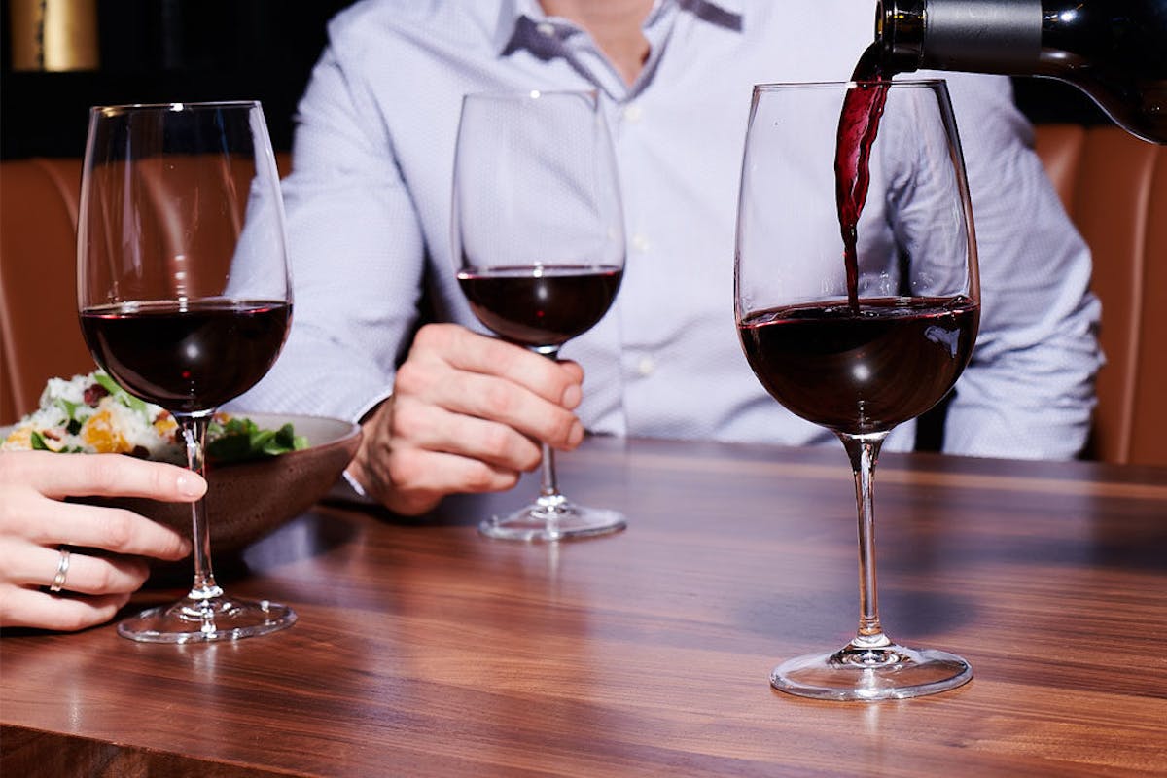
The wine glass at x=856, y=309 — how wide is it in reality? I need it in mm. 88
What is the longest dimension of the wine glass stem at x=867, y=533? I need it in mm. 81
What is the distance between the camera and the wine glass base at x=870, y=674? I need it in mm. 850
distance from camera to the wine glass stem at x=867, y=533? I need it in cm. 85
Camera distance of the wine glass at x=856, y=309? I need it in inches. 33
